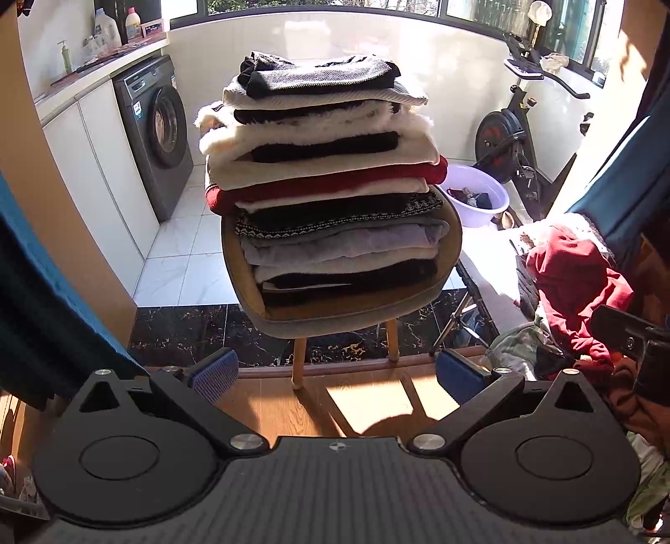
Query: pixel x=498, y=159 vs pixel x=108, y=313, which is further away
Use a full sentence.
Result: Between pixel x=108, y=313 and pixel x=498, y=159, the one that lies farther from the camera is pixel x=498, y=159.
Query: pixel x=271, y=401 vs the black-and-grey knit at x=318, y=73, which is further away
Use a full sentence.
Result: Between the black-and-grey knit at x=318, y=73 and pixel x=271, y=401, the one that lies farther from the camera is pixel x=271, y=401.
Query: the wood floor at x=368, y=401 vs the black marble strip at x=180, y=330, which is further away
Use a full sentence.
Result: Between the black marble strip at x=180, y=330 and the wood floor at x=368, y=401, the one that lies farther from the camera is the black marble strip.
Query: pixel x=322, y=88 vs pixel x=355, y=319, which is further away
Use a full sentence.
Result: Between pixel x=355, y=319 and pixel x=322, y=88, the one that lies farther from the camera is pixel x=355, y=319.
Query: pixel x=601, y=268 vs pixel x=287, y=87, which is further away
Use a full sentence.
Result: Between pixel x=287, y=87 and pixel x=601, y=268, the one that lies farther from the camera is pixel x=601, y=268.
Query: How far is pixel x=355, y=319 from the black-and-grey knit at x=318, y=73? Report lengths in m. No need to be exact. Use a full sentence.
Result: Going straight from pixel x=355, y=319 to the black-and-grey knit at x=318, y=73 covers 0.47 metres.
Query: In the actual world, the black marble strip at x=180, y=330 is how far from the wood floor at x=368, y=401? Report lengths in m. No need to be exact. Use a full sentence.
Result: A string stretched from the black marble strip at x=180, y=330 to the wood floor at x=368, y=401 would measure 0.75 metres.
